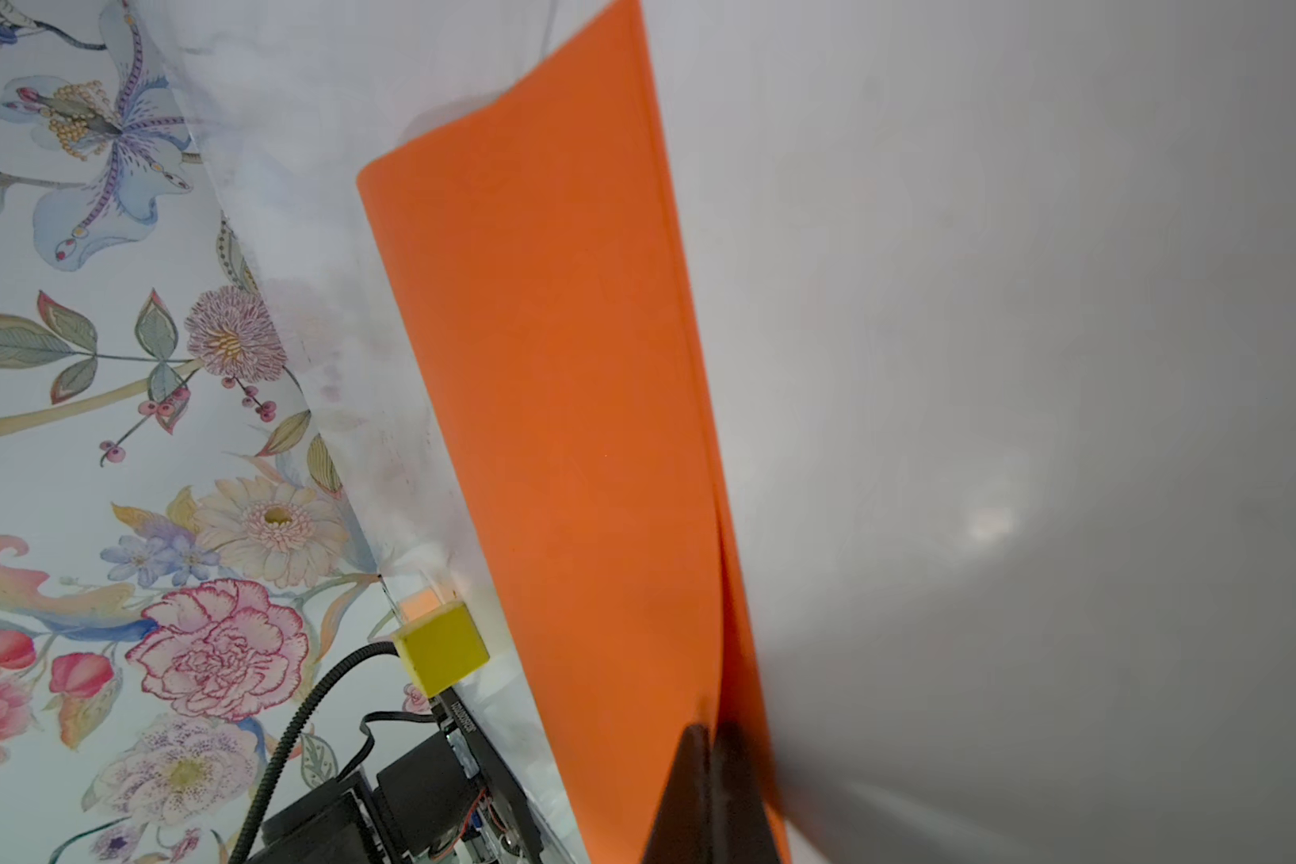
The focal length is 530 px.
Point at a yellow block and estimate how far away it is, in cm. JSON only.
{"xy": [441, 648], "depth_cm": 24.3}
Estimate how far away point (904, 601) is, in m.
0.056
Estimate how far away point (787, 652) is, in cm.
7.4
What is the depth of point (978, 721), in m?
0.054
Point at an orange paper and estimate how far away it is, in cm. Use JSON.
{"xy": [521, 209], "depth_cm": 8.2}
